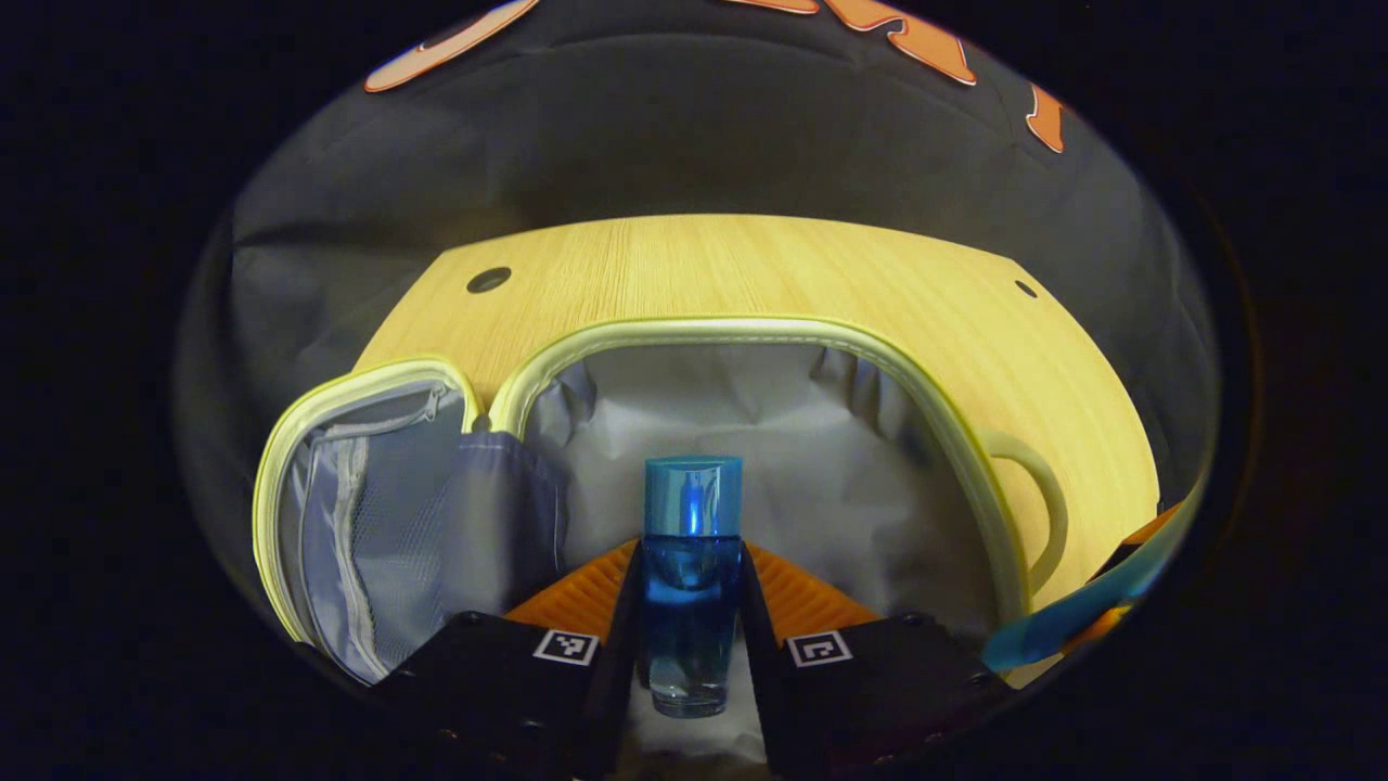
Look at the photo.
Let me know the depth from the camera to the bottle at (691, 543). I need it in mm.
approximately 125 mm
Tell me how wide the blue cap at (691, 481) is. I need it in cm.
approximately 3.9 cm
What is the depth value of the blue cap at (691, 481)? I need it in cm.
approximately 13.5 cm
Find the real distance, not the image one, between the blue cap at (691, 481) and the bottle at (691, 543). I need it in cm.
approximately 2.9 cm
